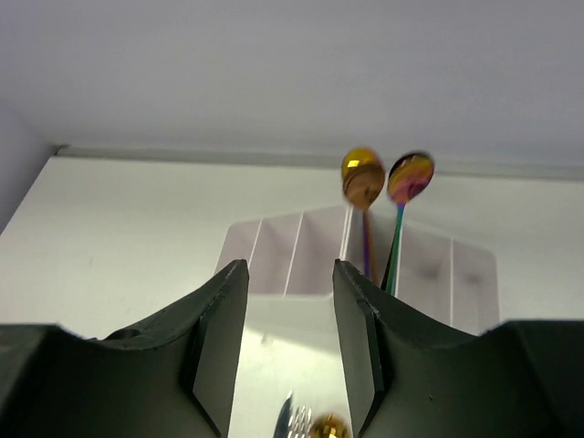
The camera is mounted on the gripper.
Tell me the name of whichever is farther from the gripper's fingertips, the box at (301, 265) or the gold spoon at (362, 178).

box

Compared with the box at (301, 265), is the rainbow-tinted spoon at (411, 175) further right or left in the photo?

right

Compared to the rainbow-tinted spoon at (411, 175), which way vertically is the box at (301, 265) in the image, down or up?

down

